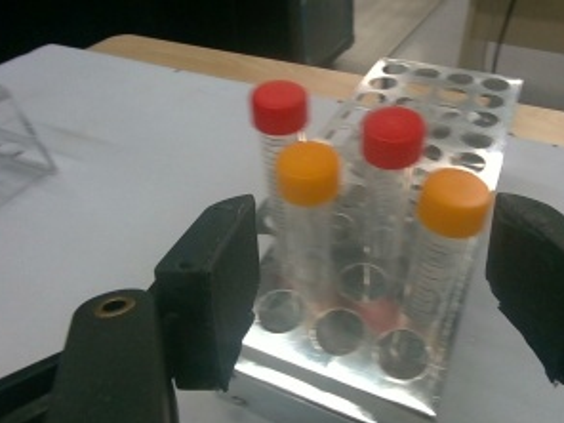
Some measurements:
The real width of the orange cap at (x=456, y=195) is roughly 0.018 m.
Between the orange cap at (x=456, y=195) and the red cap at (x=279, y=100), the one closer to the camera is the orange cap.
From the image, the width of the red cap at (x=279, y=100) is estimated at 0.019 m.
